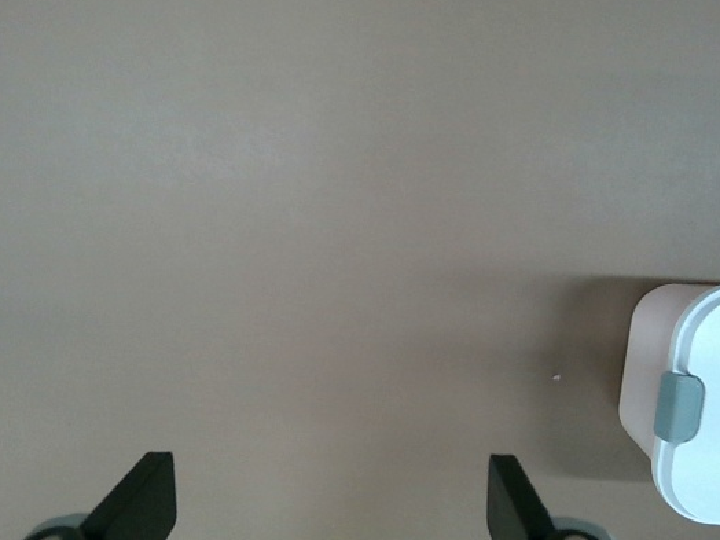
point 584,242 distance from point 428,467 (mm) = 335
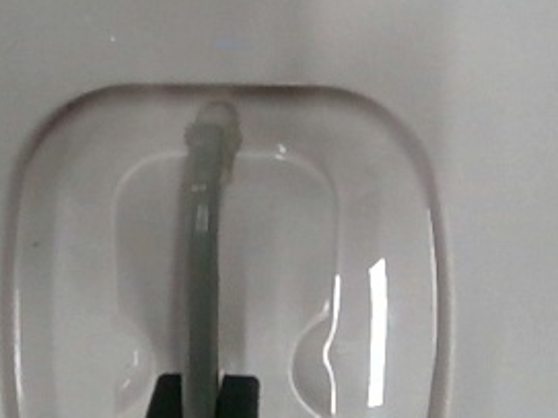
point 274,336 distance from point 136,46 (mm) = 71
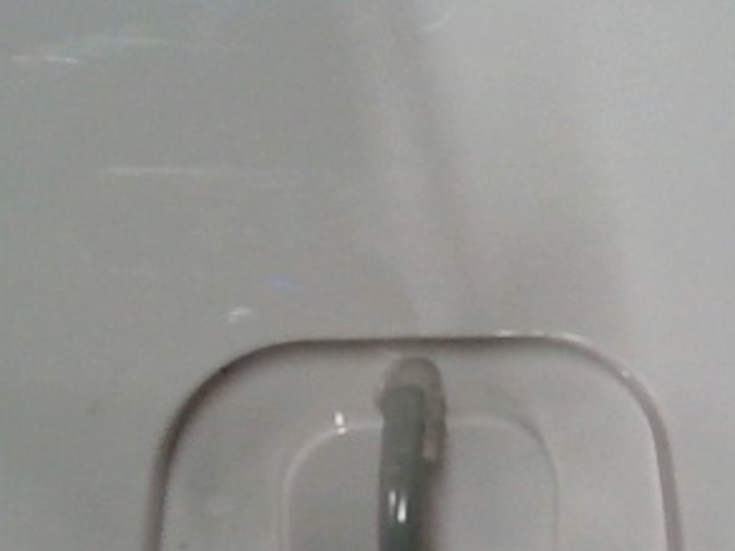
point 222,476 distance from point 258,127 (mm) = 57
